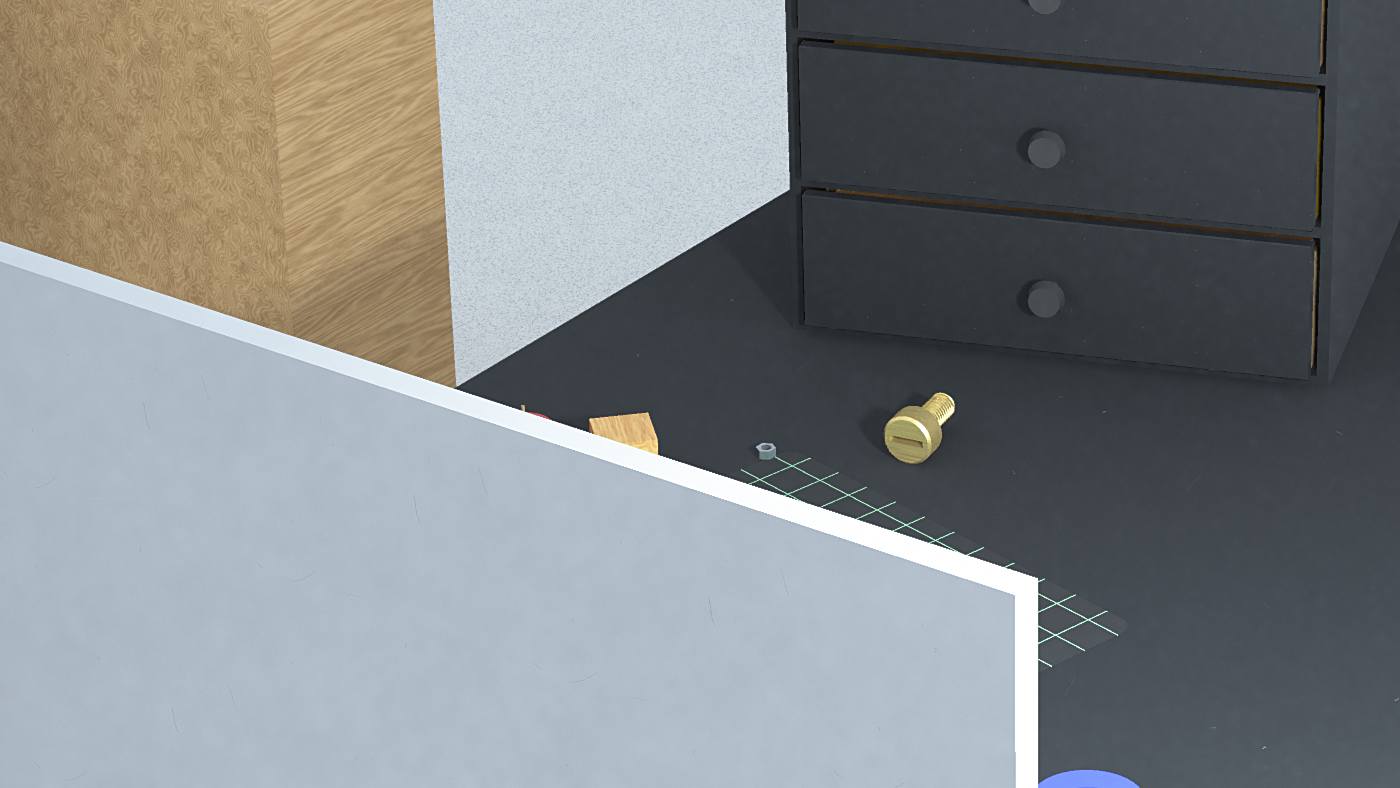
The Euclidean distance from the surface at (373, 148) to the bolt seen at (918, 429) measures 1.1 m.
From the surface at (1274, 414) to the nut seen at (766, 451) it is 0.4 m.
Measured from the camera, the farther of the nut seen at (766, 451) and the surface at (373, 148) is the surface at (373, 148).
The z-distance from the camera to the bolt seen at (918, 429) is 3.4 m.
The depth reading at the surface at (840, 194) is 3.6 m.
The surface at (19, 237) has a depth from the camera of 4.6 m.
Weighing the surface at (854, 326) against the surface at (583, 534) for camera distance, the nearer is the surface at (583, 534).
